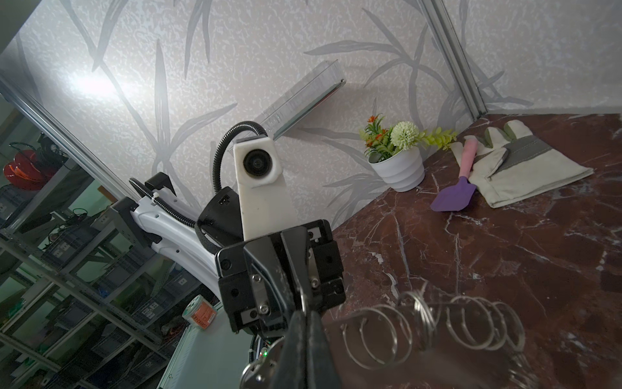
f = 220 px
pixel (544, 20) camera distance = 42.6 centimetres
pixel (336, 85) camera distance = 54.8 centimetres
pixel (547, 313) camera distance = 25.8 centimetres
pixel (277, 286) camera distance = 12.0 centimetres
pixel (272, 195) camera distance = 17.9 centimetres
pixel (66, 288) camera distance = 206.8 centimetres
